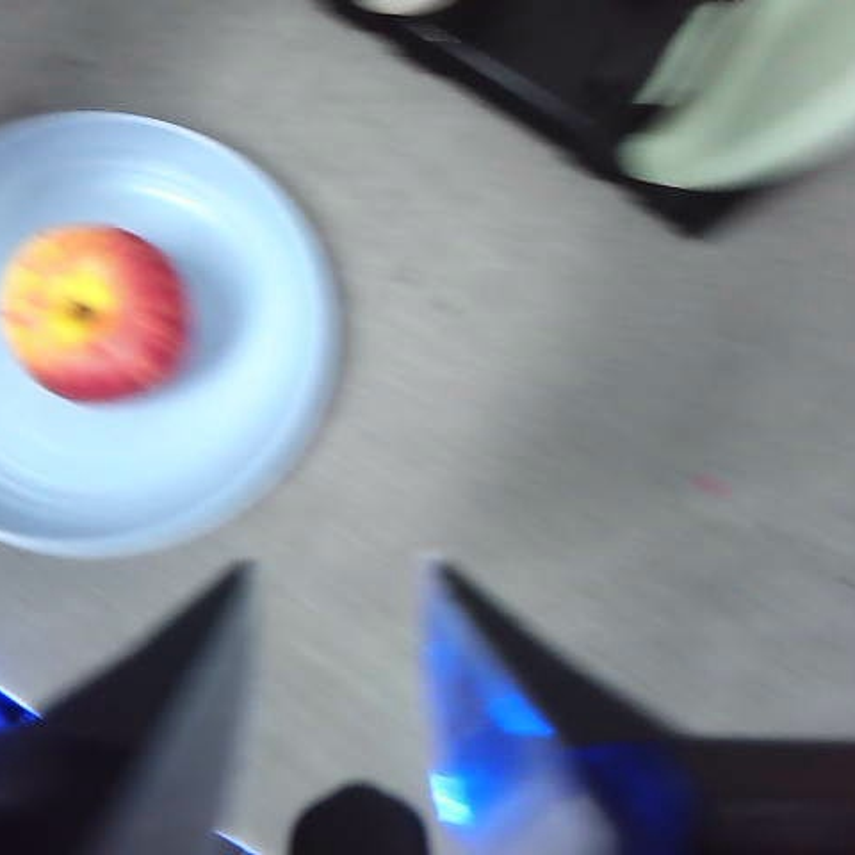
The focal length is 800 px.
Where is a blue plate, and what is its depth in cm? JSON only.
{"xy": [228, 410], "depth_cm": 37.4}
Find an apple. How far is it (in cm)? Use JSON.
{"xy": [93, 312], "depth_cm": 31.2}
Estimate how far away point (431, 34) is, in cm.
39.6
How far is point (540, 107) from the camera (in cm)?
40.0
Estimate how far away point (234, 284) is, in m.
0.388
